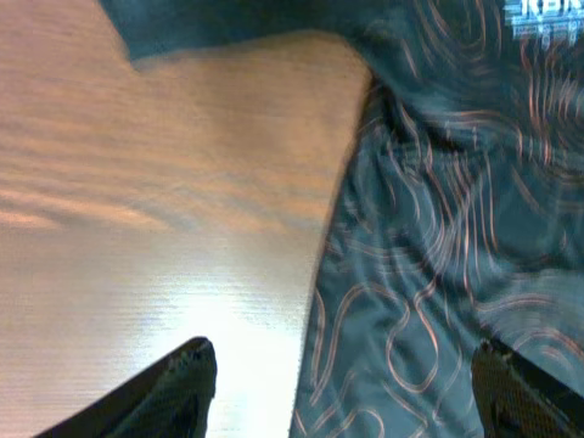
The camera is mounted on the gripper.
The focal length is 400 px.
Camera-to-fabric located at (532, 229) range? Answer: Approx. 294 millimeters.
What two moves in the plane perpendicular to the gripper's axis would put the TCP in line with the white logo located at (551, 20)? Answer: Right 147 millimeters, then up 77 millimeters.
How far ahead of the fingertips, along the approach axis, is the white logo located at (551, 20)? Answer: Approx. 245 millimeters.
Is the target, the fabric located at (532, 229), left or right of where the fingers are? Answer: Right.
